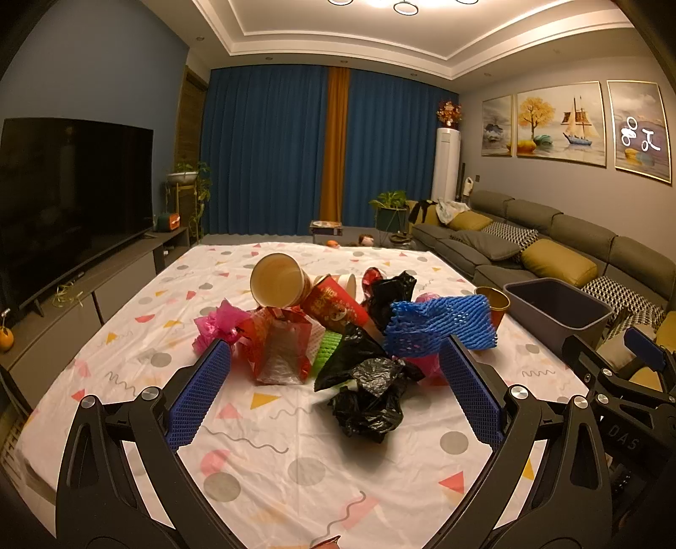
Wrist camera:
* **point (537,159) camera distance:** 1.82 m
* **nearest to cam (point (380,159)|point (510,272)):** point (510,272)
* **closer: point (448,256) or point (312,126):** point (448,256)
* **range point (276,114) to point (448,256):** 2.72 m
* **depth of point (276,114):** 2.88 m
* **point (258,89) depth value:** 2.72 m
